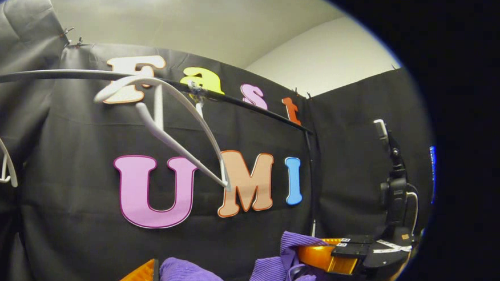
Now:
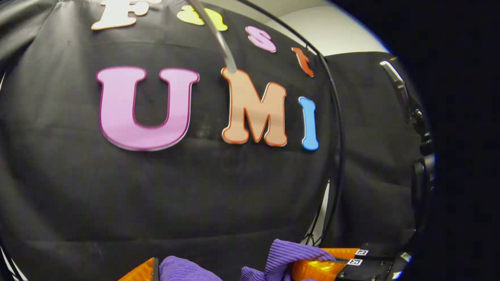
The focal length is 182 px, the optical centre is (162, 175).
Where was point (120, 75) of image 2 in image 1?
[135, 164]
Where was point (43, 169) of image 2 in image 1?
[78, 245]
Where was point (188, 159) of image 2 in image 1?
[192, 231]
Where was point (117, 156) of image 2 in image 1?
[136, 233]
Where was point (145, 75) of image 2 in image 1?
[156, 165]
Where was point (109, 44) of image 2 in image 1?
[121, 125]
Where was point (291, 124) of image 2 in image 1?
[276, 187]
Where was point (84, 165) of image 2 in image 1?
[111, 242]
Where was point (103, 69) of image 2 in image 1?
[119, 157]
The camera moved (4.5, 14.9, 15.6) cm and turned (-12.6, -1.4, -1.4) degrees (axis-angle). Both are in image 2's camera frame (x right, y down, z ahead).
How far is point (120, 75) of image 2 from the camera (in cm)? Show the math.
Same point in image 1: (135, 164)
Lens distortion: too large to triangulate
Depth ~ 45.4 cm
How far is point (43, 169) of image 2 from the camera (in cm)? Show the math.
Same point in image 1: (78, 245)
Lens distortion: too large to triangulate
Depth ~ 40.0 cm
